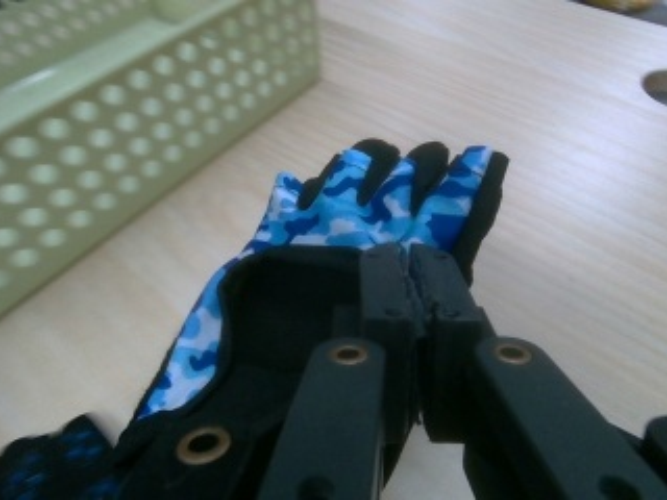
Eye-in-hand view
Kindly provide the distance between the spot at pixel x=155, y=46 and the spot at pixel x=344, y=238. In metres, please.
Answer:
0.155 metres.
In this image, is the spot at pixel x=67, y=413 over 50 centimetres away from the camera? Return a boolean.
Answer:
False
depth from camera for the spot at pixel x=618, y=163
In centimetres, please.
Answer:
25.8 centimetres.
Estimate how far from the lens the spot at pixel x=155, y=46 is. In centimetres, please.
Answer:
21.9 centimetres.
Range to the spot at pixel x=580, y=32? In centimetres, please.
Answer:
35.0 centimetres.
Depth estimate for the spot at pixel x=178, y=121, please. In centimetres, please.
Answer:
25.2 centimetres.
